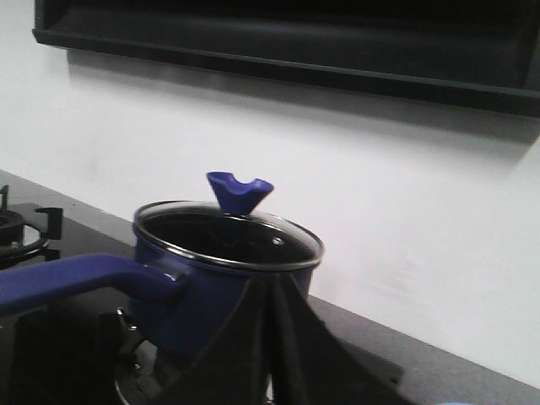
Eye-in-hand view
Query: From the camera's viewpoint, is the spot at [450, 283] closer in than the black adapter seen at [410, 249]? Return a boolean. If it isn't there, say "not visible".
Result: not visible
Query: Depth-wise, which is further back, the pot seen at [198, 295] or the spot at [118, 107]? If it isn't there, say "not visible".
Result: The spot at [118, 107]
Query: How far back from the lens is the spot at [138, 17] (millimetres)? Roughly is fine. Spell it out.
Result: Seven hundred thirteen millimetres
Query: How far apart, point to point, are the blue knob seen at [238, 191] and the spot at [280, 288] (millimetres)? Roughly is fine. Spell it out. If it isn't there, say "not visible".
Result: Two hundred fifty millimetres
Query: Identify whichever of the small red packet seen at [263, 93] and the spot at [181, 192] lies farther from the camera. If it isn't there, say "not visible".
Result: not visible
